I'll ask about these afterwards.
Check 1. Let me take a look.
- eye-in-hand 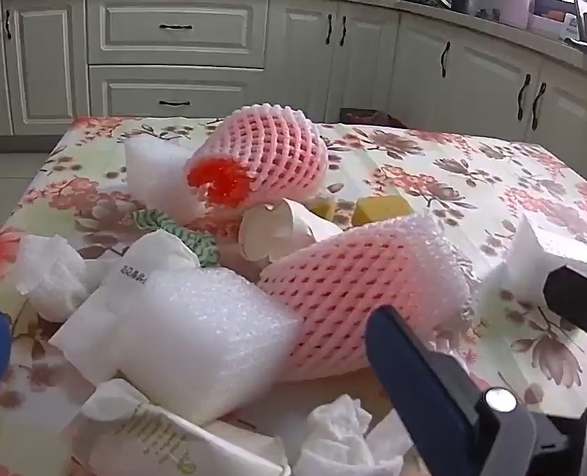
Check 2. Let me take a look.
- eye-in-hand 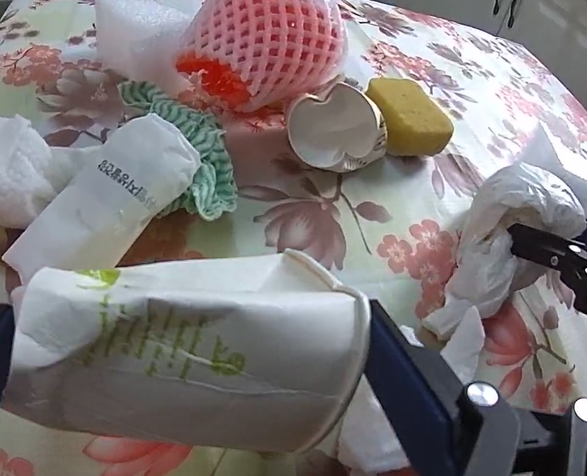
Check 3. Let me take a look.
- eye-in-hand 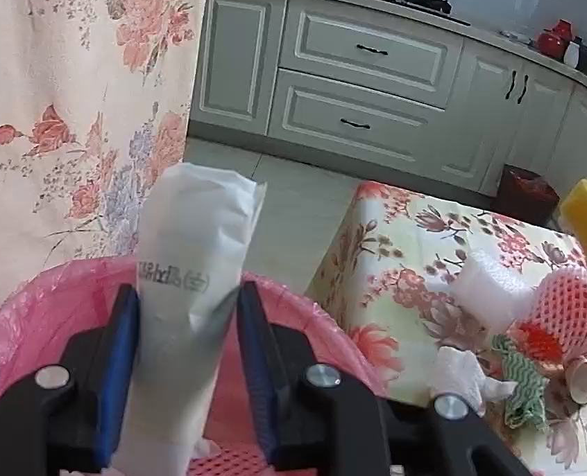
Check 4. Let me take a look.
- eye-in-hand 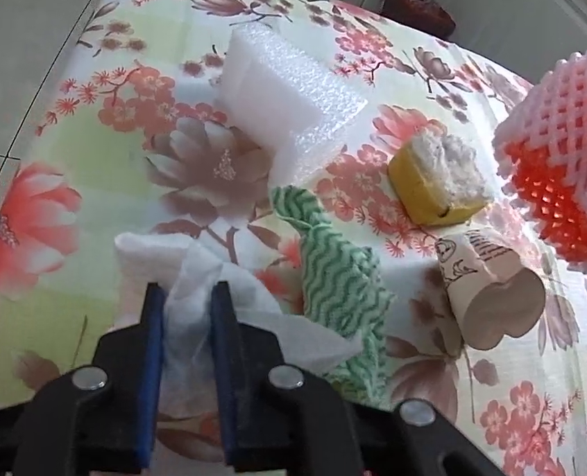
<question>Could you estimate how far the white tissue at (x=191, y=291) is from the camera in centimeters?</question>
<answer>12.0 centimeters</answer>
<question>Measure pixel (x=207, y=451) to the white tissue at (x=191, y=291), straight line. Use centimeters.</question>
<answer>8.2 centimeters</answer>
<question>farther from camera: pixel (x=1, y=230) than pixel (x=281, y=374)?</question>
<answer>yes</answer>
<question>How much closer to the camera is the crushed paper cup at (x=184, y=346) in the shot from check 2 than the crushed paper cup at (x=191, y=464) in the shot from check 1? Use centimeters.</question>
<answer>5.5 centimeters</answer>
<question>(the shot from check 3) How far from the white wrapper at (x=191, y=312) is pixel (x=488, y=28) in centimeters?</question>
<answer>234.9 centimeters</answer>
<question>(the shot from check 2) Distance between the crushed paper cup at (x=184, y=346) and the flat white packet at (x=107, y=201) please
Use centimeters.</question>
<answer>9.0 centimeters</answer>
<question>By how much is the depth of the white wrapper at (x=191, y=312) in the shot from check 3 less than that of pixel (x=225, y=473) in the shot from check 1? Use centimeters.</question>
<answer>3.8 centimeters</answer>
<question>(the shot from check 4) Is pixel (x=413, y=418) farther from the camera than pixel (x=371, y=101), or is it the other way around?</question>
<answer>pixel (x=371, y=101)</answer>
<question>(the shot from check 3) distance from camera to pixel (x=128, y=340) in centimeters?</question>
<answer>9.5 centimeters</answer>
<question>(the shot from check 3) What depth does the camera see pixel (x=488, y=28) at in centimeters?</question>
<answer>189.2 centimeters</answer>
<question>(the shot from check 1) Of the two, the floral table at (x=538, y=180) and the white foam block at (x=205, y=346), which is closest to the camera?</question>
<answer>the white foam block</answer>
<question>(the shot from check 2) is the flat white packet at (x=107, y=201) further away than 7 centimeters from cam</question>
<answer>yes</answer>
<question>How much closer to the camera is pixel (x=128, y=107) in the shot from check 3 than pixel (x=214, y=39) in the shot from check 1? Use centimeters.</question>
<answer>110.6 centimeters</answer>
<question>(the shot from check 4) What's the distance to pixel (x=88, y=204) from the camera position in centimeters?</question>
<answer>18.8 centimeters</answer>
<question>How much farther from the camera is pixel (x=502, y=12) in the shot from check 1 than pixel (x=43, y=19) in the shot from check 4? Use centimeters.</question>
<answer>48.1 centimeters</answer>
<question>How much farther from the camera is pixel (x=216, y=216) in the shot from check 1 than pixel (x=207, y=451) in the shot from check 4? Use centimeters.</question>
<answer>14.8 centimeters</answer>
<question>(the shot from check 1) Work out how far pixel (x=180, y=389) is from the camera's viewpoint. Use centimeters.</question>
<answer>16.9 centimeters</answer>
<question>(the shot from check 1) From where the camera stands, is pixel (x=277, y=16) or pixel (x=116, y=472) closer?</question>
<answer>pixel (x=116, y=472)</answer>
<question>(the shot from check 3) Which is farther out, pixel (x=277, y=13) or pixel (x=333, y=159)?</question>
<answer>pixel (x=333, y=159)</answer>
